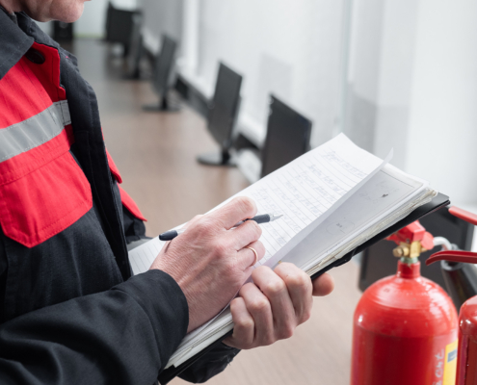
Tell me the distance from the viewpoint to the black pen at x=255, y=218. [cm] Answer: I'd say 81.4 centimetres.
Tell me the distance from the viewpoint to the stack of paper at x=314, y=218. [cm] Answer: I'd say 80.2 centimetres.
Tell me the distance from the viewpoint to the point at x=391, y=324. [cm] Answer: I'd say 88.2 centimetres.
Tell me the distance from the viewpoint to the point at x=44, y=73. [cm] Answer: I'd say 80.3 centimetres.
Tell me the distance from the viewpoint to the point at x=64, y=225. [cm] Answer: I'd say 73.9 centimetres.
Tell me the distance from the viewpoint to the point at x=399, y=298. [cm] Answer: I'd say 89.4 centimetres.
